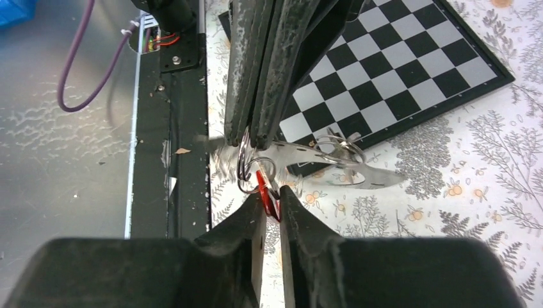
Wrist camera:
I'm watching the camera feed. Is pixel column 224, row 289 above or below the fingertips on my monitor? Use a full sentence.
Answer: In the picture, pixel column 224, row 289 is below the fingertips.
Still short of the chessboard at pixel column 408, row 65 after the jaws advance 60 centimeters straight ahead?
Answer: no
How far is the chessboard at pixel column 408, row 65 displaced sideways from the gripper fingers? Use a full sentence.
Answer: Lining my fingers up with the chessboard at pixel column 408, row 65 takes a sideways move of 18.7 centimeters to the right.
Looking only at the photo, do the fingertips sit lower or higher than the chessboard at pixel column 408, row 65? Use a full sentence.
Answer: The fingertips are lower in the photo.
